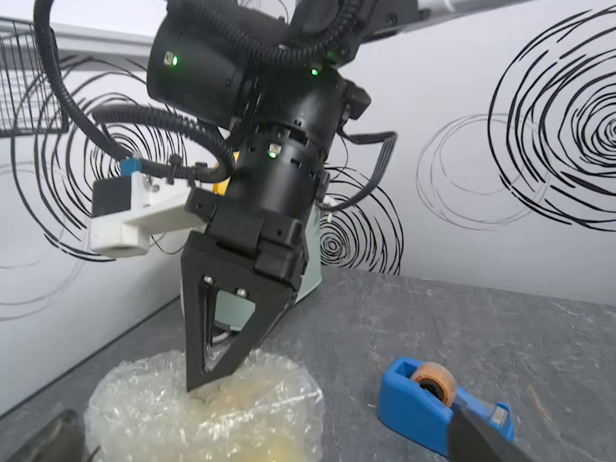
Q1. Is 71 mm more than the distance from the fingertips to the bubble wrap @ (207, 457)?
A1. Nope

